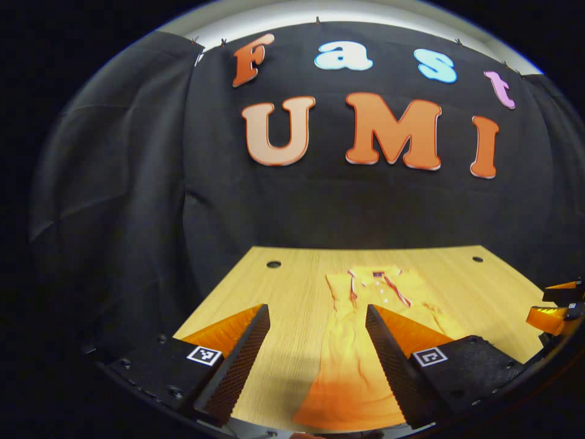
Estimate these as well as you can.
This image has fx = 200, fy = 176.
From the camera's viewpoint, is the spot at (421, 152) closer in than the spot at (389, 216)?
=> yes
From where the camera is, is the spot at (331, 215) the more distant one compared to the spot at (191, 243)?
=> no
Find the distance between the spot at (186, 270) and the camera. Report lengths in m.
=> approx. 0.793m
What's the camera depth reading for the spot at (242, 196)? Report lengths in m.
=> approx. 0.746m
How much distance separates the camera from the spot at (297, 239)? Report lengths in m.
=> approx. 0.771m
